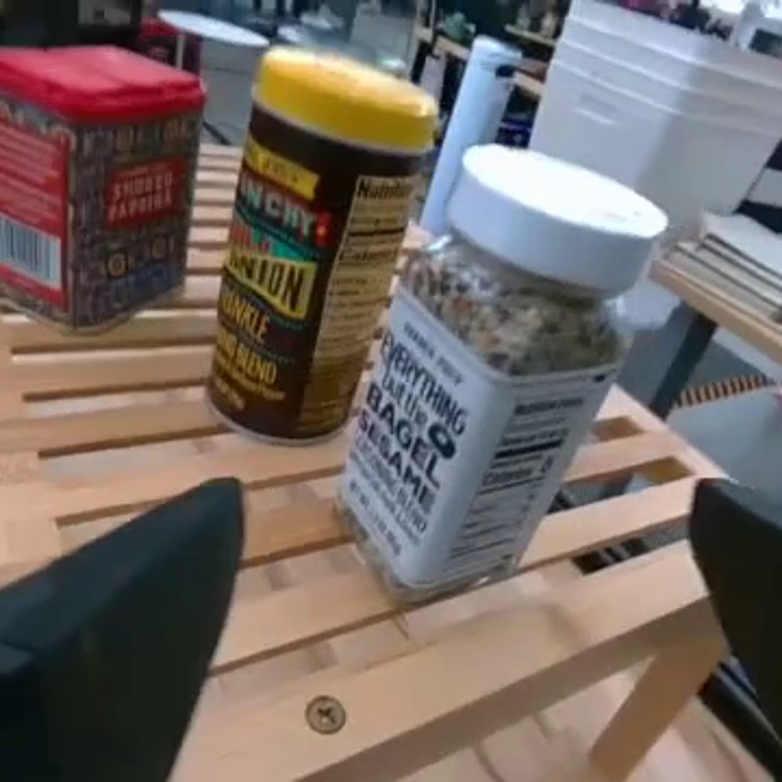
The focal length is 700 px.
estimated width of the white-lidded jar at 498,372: 53 millimetres
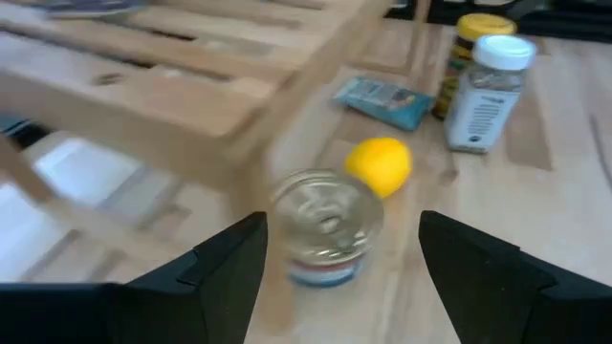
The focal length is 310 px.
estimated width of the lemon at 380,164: 53 millimetres
